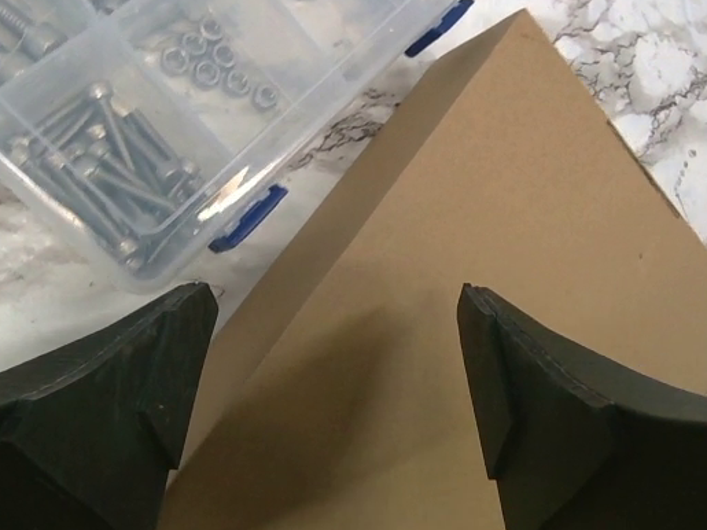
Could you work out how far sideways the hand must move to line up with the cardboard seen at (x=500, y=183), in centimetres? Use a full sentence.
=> The arm's lateral step to align the jaws with the cardboard seen at (x=500, y=183) is 5.7 centimetres right.
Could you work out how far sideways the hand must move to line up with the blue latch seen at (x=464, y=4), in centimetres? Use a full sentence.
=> The arm's lateral step to align the jaws with the blue latch seen at (x=464, y=4) is 5.1 centimetres right.
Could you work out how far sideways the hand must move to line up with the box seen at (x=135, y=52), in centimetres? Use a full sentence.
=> The arm's lateral step to align the jaws with the box seen at (x=135, y=52) is 7.4 centimetres left.
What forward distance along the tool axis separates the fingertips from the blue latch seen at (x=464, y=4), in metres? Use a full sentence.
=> To be level with the blue latch seen at (x=464, y=4), the gripper must still advance 0.133 metres.
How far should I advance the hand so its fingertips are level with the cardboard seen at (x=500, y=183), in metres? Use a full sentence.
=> The remaining forward travel before the fingers are even with the cardboard seen at (x=500, y=183) is 0.054 metres.
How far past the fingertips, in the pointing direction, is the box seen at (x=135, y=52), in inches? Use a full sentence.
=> Measured along the approach axis, the fingertips are short of the box seen at (x=135, y=52) by 3.6 inches.
